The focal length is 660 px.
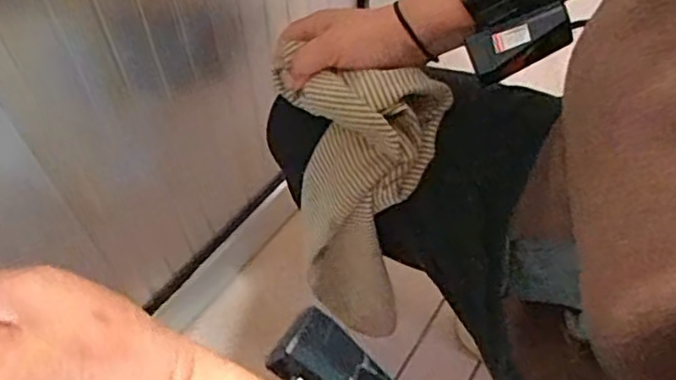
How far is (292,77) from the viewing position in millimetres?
496

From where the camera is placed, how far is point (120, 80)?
1.705 feet

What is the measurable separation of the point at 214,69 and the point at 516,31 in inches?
10.42

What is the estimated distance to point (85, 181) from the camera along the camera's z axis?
1.734 ft

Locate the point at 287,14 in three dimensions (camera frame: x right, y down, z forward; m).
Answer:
(-0.045, -0.158, 0.590)

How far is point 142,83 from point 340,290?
0.26 metres

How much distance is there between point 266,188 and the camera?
0.77 metres

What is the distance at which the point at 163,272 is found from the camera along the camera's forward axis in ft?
2.32

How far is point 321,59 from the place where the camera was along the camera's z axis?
18.98 inches

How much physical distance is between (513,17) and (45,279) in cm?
34.9

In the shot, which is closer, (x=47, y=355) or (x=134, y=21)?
(x=47, y=355)

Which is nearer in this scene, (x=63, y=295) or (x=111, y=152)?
(x=63, y=295)

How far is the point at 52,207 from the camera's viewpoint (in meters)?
0.51

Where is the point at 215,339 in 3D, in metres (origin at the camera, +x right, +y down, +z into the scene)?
(-0.142, 0.174, 0.764)

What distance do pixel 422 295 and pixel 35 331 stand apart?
620 mm

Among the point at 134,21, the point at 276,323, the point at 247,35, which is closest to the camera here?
the point at 134,21

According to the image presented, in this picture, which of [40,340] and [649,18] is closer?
[40,340]

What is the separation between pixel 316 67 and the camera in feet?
1.59

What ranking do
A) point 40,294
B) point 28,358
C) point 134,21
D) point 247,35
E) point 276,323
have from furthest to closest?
1. point 276,323
2. point 247,35
3. point 134,21
4. point 40,294
5. point 28,358

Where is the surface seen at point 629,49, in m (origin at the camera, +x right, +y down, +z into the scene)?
(0.113, -0.055, 0.255)

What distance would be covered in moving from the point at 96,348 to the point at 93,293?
2.2 cm

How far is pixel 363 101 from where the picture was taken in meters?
0.46
